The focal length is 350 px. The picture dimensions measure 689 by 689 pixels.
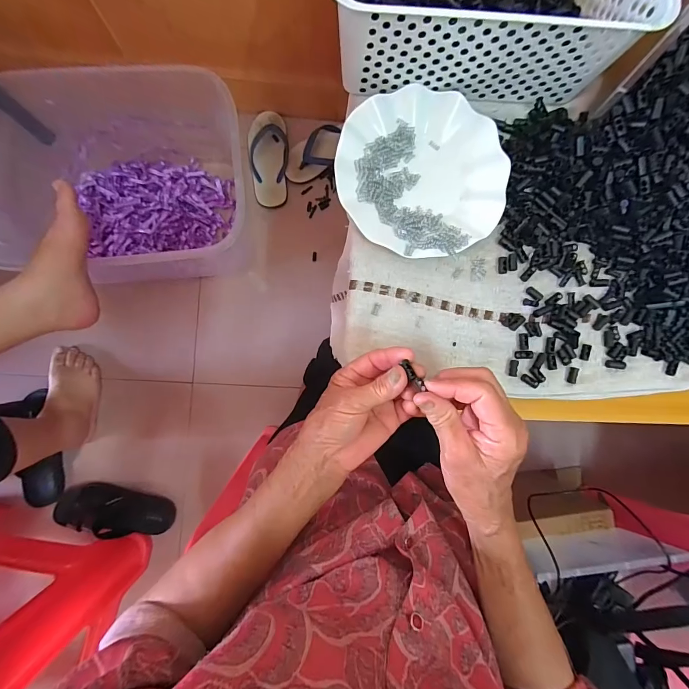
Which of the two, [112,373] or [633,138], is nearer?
[633,138]

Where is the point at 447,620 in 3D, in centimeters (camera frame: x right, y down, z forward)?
(8.2, 22.0, 28.2)

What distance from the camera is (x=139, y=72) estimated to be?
0.754 m

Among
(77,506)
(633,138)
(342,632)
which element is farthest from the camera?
(77,506)

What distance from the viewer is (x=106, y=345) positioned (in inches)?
31.93

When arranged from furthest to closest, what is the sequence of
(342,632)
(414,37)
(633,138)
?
(633,138) > (414,37) > (342,632)

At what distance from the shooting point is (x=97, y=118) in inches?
31.79

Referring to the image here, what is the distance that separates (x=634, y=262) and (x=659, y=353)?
0.343ft

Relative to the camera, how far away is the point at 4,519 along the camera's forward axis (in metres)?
0.749

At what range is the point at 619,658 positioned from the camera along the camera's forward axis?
0.579 metres

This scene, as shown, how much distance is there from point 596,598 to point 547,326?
1.718 ft

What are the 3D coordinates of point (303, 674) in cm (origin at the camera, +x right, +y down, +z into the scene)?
(-2.5, 20.4, 22.0)

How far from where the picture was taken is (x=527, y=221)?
1.275ft

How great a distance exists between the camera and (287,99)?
877 mm

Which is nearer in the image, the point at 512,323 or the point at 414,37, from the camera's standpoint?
the point at 414,37

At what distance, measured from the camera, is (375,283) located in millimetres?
391

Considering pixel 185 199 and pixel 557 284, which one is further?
pixel 185 199

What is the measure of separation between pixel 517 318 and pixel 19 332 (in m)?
0.651

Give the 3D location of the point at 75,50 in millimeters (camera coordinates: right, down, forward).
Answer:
(-557, -607, 734)

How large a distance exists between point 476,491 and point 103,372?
851mm

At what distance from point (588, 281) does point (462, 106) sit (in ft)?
0.792

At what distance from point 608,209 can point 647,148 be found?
0.199 feet

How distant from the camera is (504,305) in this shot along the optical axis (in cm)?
39.9
